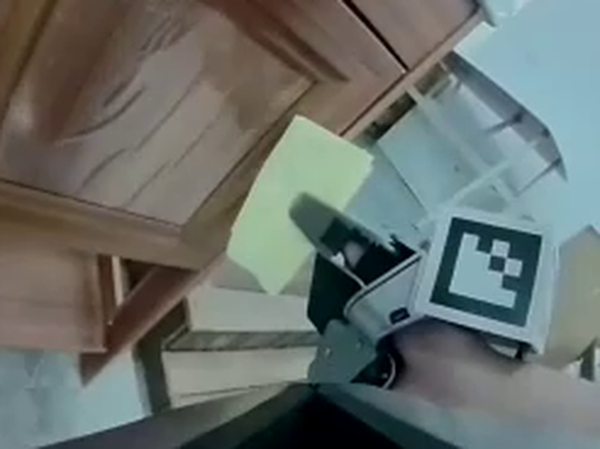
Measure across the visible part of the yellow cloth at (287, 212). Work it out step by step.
Physical span ≈ 13.2 cm
Endpoints: (249, 270), (338, 136)
Span in pixels = √((338 − 249)² + (270 − 136)²) = 161 px
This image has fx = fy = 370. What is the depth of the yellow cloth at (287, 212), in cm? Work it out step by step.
Depth = focal length × physical span / span in pixels = 370 × 13.2 / 161 = 30.3 cm
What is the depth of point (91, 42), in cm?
17.7
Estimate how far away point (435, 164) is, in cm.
215.9
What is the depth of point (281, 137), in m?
0.285
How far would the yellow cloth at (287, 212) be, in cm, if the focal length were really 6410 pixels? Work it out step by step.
Depth = focal length × physical span / span in pixels = 6410 × 13.2 / 161 = 525.5 cm
